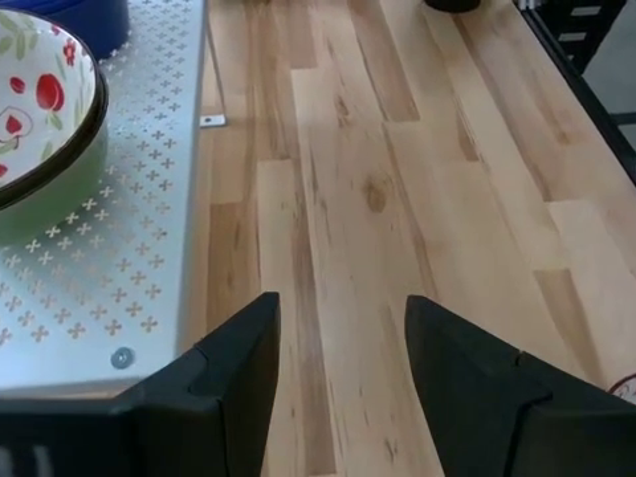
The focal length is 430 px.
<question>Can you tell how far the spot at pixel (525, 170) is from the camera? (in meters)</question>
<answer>0.425 meters</answer>
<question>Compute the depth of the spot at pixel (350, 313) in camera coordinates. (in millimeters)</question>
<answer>342 millimeters</answer>
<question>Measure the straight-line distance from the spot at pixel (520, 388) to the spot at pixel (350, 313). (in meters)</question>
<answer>0.281 meters</answer>
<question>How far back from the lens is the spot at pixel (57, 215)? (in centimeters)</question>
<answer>18.5 centimeters</answer>
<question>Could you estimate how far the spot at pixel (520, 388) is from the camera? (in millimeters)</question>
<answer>63 millimeters</answer>
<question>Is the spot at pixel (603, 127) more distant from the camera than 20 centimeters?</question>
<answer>Yes</answer>
